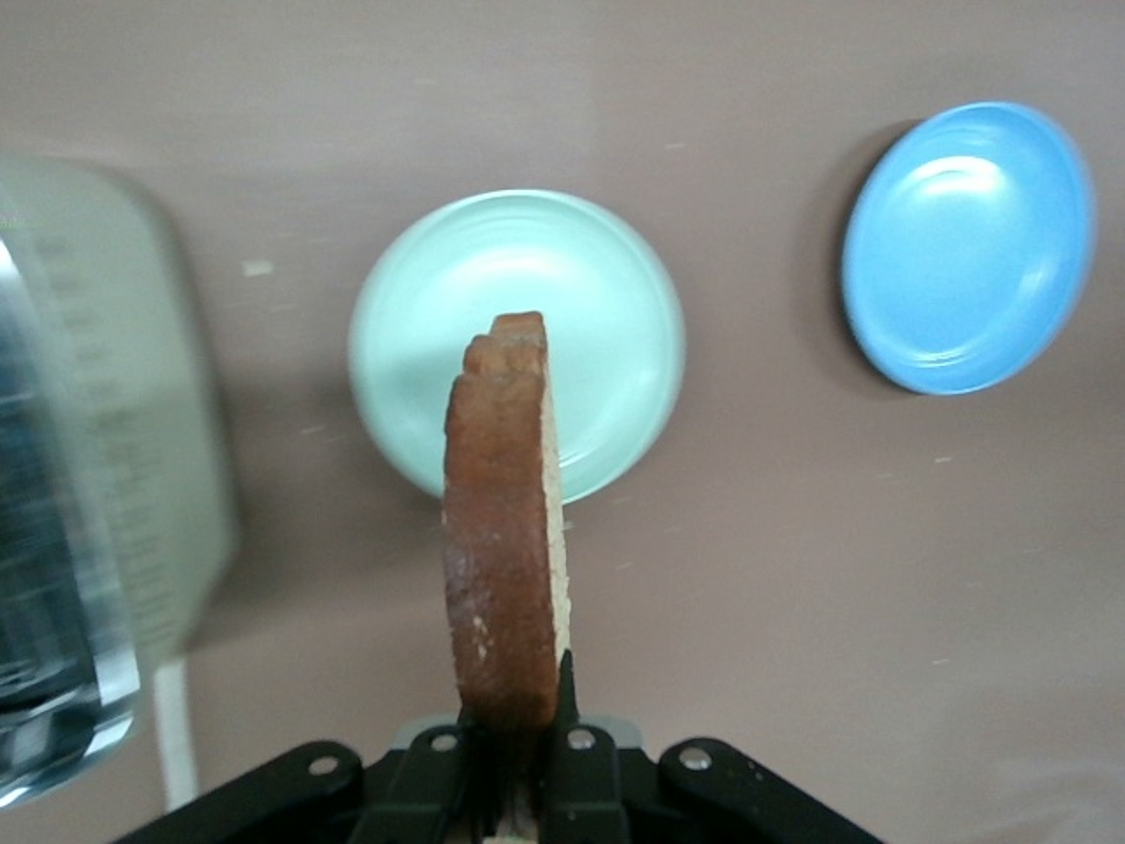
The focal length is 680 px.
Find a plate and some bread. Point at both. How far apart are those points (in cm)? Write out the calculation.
Plate: at (971, 229), depth ≈ 48.2 cm
Bread: at (501, 509), depth ≈ 11.5 cm
Difference across the image ≈ 33.7 cm
Depth difference = 48.2 − 11.5 = 36.7 cm
Straight-line distance = √(difference across the image² + depth difference²) = √(33.7² + 36.7²) = 49.8 cm
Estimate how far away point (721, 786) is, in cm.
10.2
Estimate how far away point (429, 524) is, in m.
0.457
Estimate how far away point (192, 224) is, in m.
0.379
